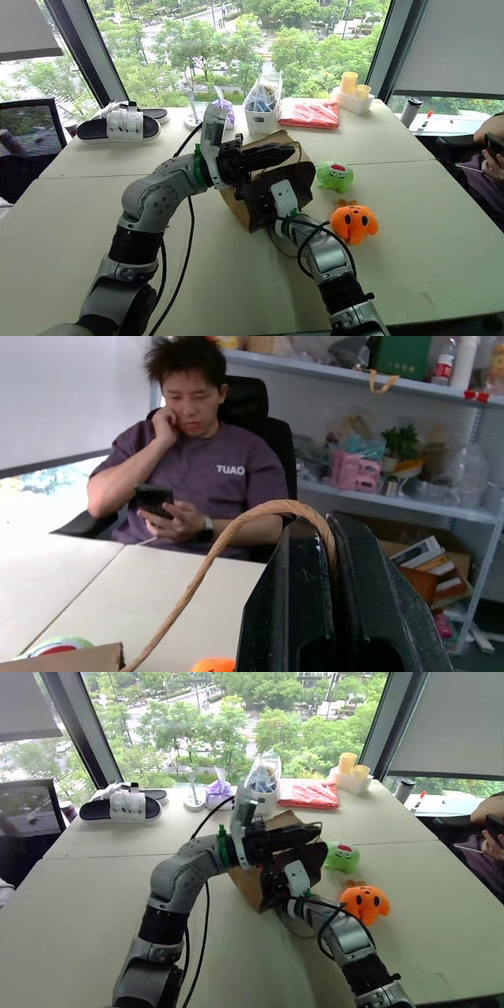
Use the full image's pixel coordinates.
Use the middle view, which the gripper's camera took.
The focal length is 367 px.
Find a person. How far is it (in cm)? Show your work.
Position in the image: (195, 466)
Opposite edges: (87, 495), (225, 423)
Size in pixels = sqrt((225 - 87)^2 + (495 - 423)^2) = 156 px
Physical size: about 42.3 cm
Distance = focal length * physical size / size in pixels = 367 * 42.3 / 156 = 99.5 cm
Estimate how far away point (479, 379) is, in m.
1.509
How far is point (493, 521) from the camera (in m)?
1.544
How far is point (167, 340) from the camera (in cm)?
90.2
